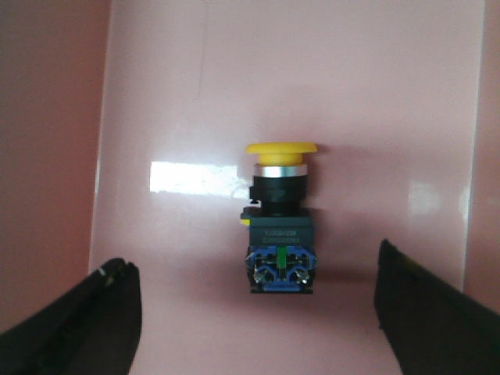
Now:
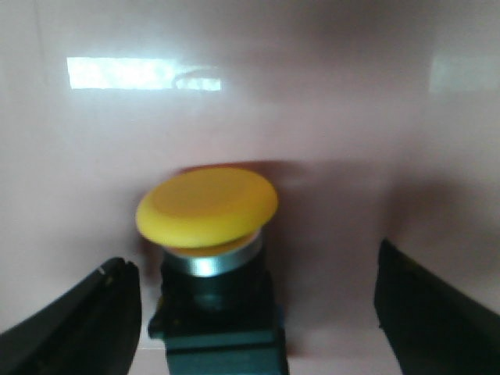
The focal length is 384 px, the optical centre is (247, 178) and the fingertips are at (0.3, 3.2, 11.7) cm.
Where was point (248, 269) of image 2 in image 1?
[296, 180]
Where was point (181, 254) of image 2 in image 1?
[263, 166]
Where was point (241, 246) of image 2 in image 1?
[294, 166]
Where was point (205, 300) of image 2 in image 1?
[273, 193]
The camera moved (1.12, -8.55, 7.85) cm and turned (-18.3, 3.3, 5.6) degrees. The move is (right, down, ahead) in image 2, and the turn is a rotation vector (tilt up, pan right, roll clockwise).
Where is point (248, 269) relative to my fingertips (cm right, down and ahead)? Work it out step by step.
Match in image 1: (296, 180)
Lens distortion: small
Corrected for the turn = (296, 180) rotated by (18.3, -3.3, -5.6) degrees = (269, 50)
Parallax in y = 50 − 269 = -219 px
Pixels from centre = 50 − 178 = -128 px
Depth = (focal length × move down − pixels from centre × move ahead) / parallax = (384 × (-8.55) − (-128) × 7.85) / (-219) = (-3283.2 − (-1004.8)) / (-219) = -2278.4 / (-219) = 10.4 cm
Right of the camera = (x − centre x) × depth / focal length = (248 − 247) × 10.4 / 384 = 0.0 cm
Down from the camera = (y − centre y) × depth / focal length = (269 − 178) × 10.4 / 384 = 2.5 cm
Offset = (right, down, depth) − fingertips = (0.0, 2.5, 10.4) − (0.3, 3.2, 11.7) = (-0.3, -0.7, -1.3) cm
Would closing now pinch that exact spot? maybe
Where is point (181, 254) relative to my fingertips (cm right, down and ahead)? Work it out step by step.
Match in image 1: (263, 166)
Lens distortion: small
Corrected for the turn = (263, 166) rotated by (18.3, -3.3, -5.6) degrees = (233, 37)
Parallax in y = 37 − 254 = -217 px
Pixels from centre = 37 − 178 = -141 px
Depth = (focal length × move down − pixels from centre × move ahead) / parallax = (384 × (-8.55) − (-141) × 7.85) / (-217) = (-3283.2 − (-1106.85)) / (-217) = -2176.35 / (-217) = 10.0 cm
Right of the camera = (x − centre x) × depth / focal length = (181 − 247) × 10.0 / 384 = -1.7 cm
Down from the camera = (y − centre y) × depth / focal length = (254 − 178) × 10.0 / 384 = 2.0 cm
Offset = (right, down, depth) − fingertips = (-1.7, 2.0, 10.0) − (0.3, 3.2, 11.7) = (-2.0, -1.2, -1.7) cm
Would closing now pinch that exact spot? maybe
